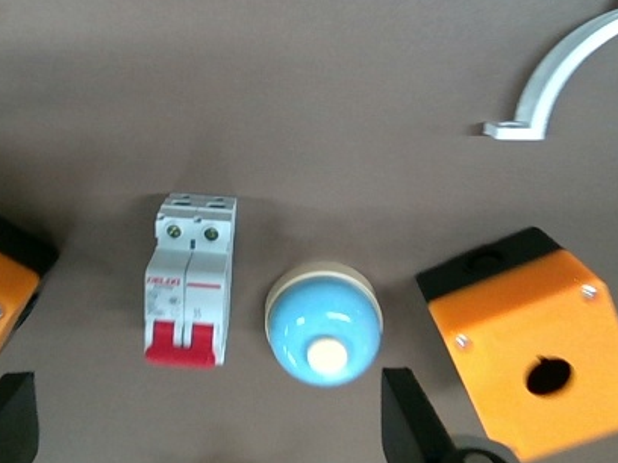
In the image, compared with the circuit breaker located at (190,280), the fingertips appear lower.
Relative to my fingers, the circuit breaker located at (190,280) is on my left.
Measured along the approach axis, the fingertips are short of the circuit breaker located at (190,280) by 9.5 centimetres.
